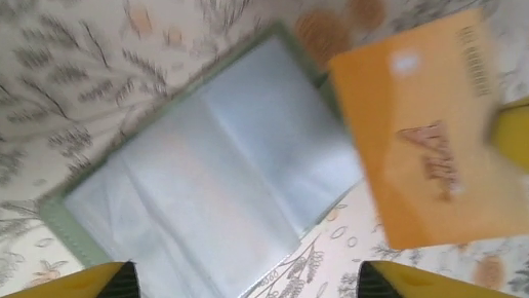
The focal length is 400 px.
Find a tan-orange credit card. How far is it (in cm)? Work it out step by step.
Location: (417, 91)
Endpoints: (402, 33), (471, 240)
Apparent size = sqrt((471 - 402)^2 + (240 - 33)^2) = 218 px
True size ≈ 8.3 cm
Distance from the camera = focal length * true size / apparent size = 400 * 8.3 / 218 = 15.2 cm
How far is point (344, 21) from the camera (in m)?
0.25
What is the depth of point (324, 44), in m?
0.24
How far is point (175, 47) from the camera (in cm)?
20.8
